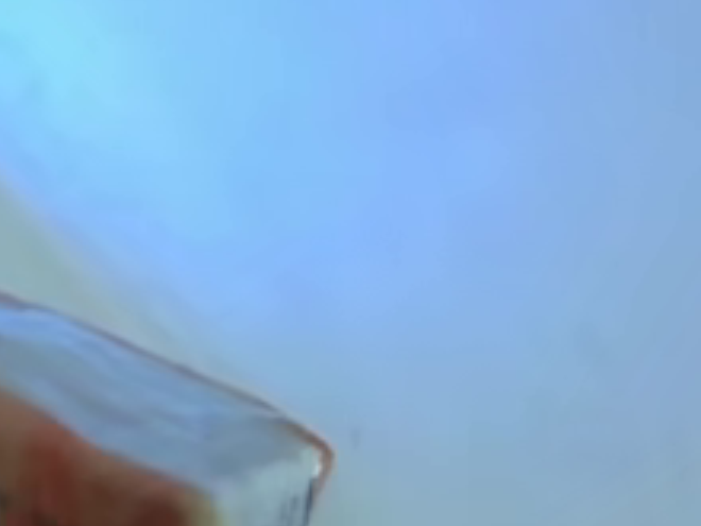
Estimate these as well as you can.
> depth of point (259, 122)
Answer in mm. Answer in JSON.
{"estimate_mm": 205}
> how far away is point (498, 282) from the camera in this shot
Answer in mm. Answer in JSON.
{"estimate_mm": 222}
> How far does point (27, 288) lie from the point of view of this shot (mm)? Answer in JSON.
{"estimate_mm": 236}
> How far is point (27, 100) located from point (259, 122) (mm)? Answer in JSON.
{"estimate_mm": 47}
